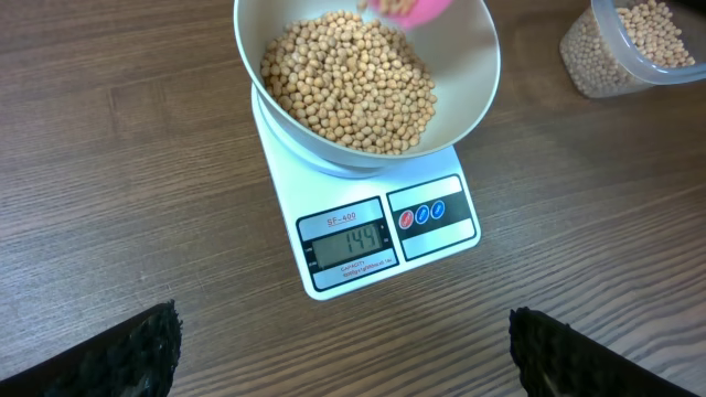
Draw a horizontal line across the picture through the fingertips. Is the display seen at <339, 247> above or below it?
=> Above
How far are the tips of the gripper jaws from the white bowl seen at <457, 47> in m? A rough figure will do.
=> 0.23 m
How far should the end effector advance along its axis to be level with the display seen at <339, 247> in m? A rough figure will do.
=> 0.15 m
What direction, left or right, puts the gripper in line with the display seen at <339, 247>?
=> Left
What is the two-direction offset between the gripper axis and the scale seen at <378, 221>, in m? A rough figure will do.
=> Right 0.02 m, down 0.06 m
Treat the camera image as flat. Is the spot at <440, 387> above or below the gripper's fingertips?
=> Below
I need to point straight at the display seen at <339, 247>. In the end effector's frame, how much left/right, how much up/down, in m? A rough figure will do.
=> Left 0.01 m, down 0.08 m
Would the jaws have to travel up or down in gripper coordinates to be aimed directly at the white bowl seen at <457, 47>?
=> Up
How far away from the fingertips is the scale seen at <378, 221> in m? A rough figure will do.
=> 0.18 m
